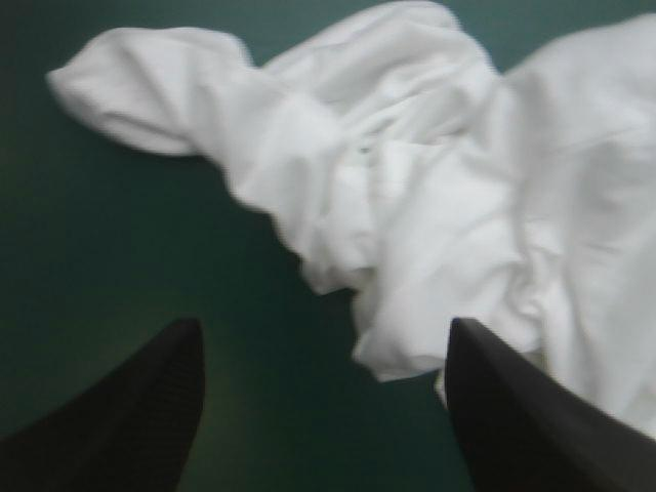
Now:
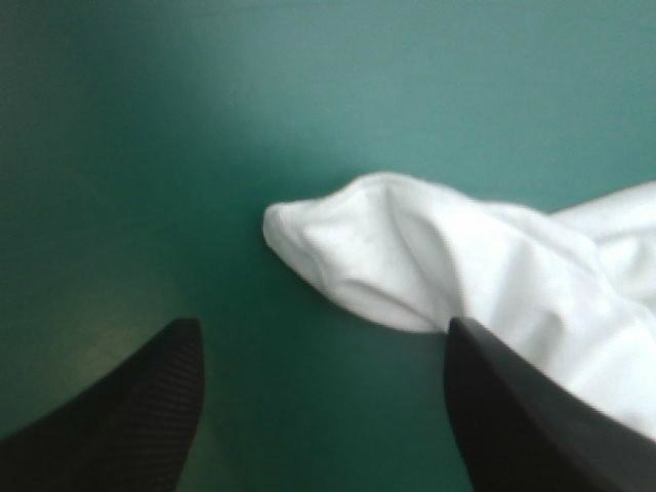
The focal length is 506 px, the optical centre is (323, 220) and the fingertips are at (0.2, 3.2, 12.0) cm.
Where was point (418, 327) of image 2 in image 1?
[178, 148]
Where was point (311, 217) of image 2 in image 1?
[69, 71]
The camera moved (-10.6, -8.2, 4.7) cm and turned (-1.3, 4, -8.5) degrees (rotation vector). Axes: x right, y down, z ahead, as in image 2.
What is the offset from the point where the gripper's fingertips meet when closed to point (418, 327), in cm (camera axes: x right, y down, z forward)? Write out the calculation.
In image 1: (178, 148)
Lens distortion: small
Without the rotation = (178, 148) rotated by (1.3, -4, 8.5) degrees = (152, 111)
Shift in x = 152 - 418 = -266 px
Pixels from centre = 152 - 323 = -171 px
Depth = (focal length * move right - pixels from centre * move ahead) / shift = (506 * (-10.6) - (-171) * 4.7) / (-266) = (-5363.6 - (-803.7)) / (-266) = -4559.9 / (-266) = 17.1 cm
Right of the camera = (x - centre x) * depth / focal length = (418 - 323) * 17.1 / 506 = 3.2 cm
Down from the camera = (y - centre y) * depth / focal length = (327 - 220) * 17.1 / 506 = 3.6 cm
Offset = (right, down, depth) - fingertips = (3.2, 3.6, 17.1) - (0.2, 3.2, 12.0) = (3.0, 0.4, 5.1) cm
Is that point where the fingertips would close? no
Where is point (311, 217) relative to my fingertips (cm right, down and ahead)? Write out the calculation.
In image 1: (69, 71)
Lens distortion: small
Without the rotation = (69, 71) rotated by (1.3, -4, 8.5) degrees = (48, 12)
Shift in x = 48 - 311 = -263 px
Pixels from centre = 48 - 323 = -275 px
Depth = (focal length * move right - pixels from centre * move ahead) / shift = (506 * (-10.6) - (-275) * 4.7) / (-263) = (-5363.6 - (-1292.5)) / (-263) = -4071.1 / (-263) = 15.5 cm
Right of the camera = (x - centre x) * depth / focal length = (311 - 323) * 15.5 / 506 = -0.4 cm
Down from the camera = (y - centre y) * depth / focal length = (217 - 220) * 15.5 / 506 = -0.1 cm
Offset = (right, down, depth) - fingertips = (-0.4, -0.1, 15.5) - (0.2, 3.2, 12.0) = (-0.6, -3.3, 3.5) cm
Is that point where the fingertips would close? no
